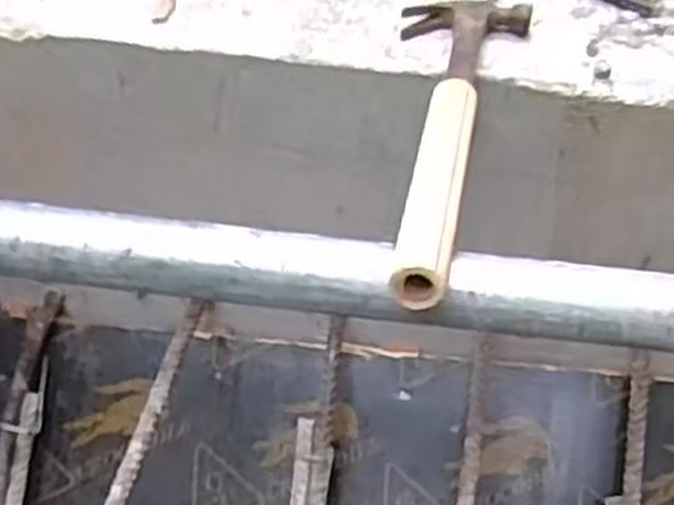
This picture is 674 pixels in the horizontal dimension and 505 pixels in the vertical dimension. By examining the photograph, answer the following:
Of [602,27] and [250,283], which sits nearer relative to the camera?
[250,283]

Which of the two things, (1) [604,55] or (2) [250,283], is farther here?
(1) [604,55]

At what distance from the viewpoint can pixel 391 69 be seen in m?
0.807

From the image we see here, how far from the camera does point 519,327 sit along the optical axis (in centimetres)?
59.3

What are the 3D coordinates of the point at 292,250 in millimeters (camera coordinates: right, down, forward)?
(-26, -1, 614)

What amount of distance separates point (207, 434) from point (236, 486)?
0.201ft

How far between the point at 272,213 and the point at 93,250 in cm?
30.3

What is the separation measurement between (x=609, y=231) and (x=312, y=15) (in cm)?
31.1

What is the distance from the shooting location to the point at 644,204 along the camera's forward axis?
843mm

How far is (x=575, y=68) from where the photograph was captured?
0.793 m

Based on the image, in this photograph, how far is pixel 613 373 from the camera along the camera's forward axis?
3.214 ft

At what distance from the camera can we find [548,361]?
100.5 centimetres

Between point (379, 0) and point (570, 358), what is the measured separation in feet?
1.309

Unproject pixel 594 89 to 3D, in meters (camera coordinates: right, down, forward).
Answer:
(0.201, -0.126, 0.780)

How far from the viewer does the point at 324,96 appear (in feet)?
2.734

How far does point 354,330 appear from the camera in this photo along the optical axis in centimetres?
104.0

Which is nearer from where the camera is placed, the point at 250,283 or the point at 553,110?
the point at 250,283

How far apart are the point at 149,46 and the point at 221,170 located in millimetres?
122

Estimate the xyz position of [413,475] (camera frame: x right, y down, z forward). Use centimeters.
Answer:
(7.8, 22.5, 101.4)

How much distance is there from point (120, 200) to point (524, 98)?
14.88 inches

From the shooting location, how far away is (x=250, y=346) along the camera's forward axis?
3.495 ft
